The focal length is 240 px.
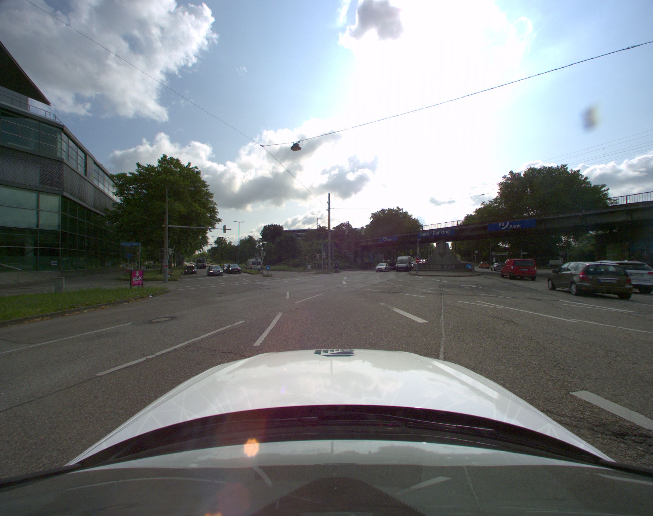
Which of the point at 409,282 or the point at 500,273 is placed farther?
the point at 500,273

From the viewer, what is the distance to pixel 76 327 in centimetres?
812

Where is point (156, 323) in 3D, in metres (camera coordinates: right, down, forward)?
(-5.59, 2.13, 7.82)

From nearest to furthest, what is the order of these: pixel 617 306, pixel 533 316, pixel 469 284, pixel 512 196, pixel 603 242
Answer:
1. pixel 533 316
2. pixel 617 306
3. pixel 469 284
4. pixel 603 242
5. pixel 512 196

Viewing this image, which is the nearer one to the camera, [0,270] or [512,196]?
[0,270]

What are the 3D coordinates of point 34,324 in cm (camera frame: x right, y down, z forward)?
(-971, 220, 800)

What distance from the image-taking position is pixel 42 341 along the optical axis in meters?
6.51

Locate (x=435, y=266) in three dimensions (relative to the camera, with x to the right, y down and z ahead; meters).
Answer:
(15.24, 1.51, 35.64)

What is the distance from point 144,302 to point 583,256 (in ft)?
169

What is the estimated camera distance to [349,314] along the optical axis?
7.57 m

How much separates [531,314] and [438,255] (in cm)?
3369

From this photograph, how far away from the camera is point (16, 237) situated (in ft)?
28.5

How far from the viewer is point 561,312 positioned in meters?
7.59

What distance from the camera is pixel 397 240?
46920mm

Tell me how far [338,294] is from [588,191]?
63712mm

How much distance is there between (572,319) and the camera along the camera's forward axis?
6485 mm

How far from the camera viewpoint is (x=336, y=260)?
58518 mm

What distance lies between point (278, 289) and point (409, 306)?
12.2 m

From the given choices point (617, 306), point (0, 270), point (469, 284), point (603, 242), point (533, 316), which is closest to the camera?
point (533, 316)

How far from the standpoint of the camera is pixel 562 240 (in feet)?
186

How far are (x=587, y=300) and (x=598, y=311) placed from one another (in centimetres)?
368

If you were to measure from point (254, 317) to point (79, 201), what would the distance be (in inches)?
1462
